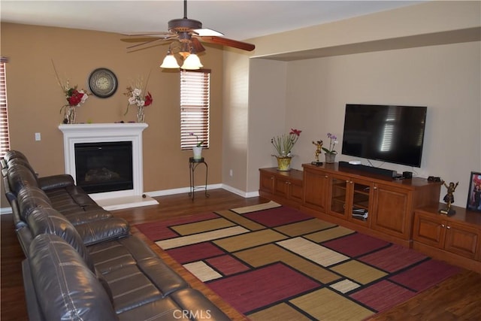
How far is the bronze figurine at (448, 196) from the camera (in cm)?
418.4
